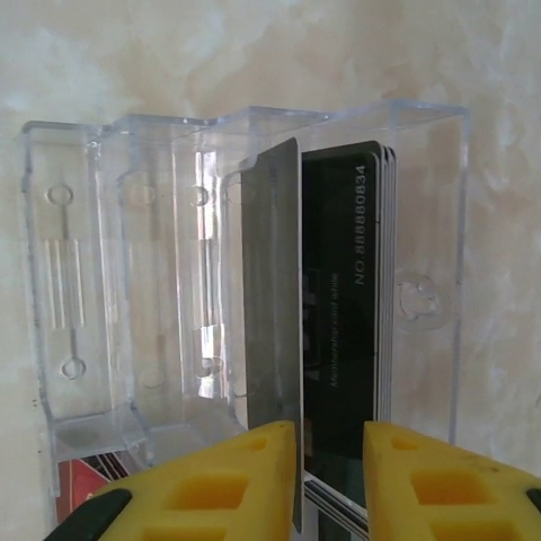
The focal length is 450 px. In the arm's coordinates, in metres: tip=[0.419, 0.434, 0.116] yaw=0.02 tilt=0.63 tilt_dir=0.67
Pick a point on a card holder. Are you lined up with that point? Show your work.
Card holder: at (166, 287)
Spot straight below the gripper: (274, 398)
Offset right in the picture ≈ -0.015 m
Offset up in the picture ≈ 0.024 m
Picture right, in the arm's axes = (cos(yaw), sin(yaw)) = (cos(0.02), sin(0.02)) = (1.000, 0.020)
Picture up, in the arm's axes = (-sin(yaw), cos(yaw)) = (-0.020, 1.000)
Move = offset right * picture right + offset up * picture up = -0.015 * (1.000, 0.020) + 0.024 * (-0.020, 1.000) = (-0.015, 0.024) m
Target = tip + move = (0.419, 0.434) + (-0.015, 0.024) = (0.404, 0.458) m
Length of the move = sqrt((-0.015)^2 + 0.024^2) = 0.028 m
Lined up (within 0.02 m)? 0.028 >= 0.02, so no
